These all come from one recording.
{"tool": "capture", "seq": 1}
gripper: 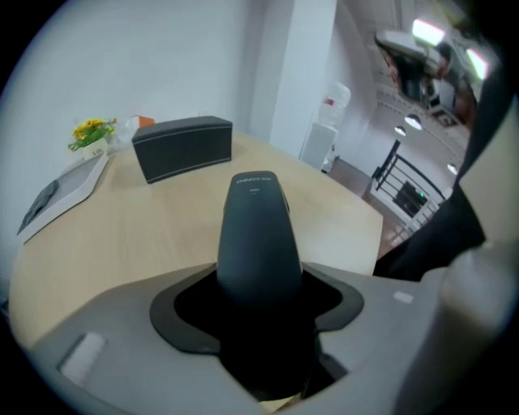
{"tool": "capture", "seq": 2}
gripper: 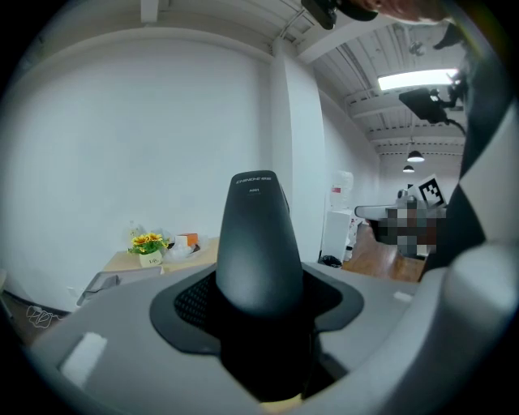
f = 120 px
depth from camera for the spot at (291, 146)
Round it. 0.91 meters
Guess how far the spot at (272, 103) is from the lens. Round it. 1.01 meters
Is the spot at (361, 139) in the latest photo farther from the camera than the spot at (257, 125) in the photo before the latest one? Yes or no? yes
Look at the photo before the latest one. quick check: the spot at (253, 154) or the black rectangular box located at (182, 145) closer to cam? the black rectangular box located at (182, 145)
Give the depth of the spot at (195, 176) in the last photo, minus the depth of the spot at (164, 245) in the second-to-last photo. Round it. 0.61 meters
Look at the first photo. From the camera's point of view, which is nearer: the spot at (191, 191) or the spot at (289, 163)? the spot at (191, 191)
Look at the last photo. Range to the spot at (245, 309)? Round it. 0.07 meters
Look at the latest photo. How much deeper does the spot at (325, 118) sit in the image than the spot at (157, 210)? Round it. 0.91 meters
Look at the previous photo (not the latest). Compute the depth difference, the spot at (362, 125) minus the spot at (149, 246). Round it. 1.94 meters
